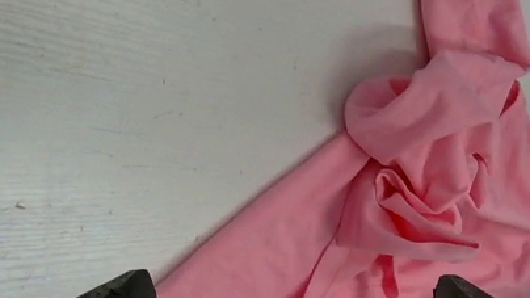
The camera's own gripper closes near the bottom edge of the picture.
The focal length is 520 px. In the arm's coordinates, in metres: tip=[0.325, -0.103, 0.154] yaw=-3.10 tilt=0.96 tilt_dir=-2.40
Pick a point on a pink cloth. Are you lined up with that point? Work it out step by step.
Pink cloth: pixel (438, 183)
Where the gripper would land if lowered vertically: (84, 200)
Gap right in the image ≈ 0.219 m
Gap up in the image ≈ -0.022 m, ignoring height (the point only appears above the landing spot because of the viewpoint)
Image right, in the arm's axes = (cos(yaw), sin(yaw)) = (cos(-3.10), sin(-3.10)) = (-0.999, -0.042)
Image up, in the arm's axes = (-sin(yaw), cos(yaw)) = (0.042, -0.999)
Move = gap right × image right + gap up × image up = 0.219 × (-0.999, -0.042) + (-0.022) × (0.042, -0.999) = (-0.220, 0.013) m
New position = tip + move = (0.325, -0.103) + (-0.220, 0.013) = (0.105, -0.090) m
Distance to move = √((-0.220)² + 0.013²) = 0.220 m
Lined up (within 0.02 m)? 0.220 ≥ 0.02, so no
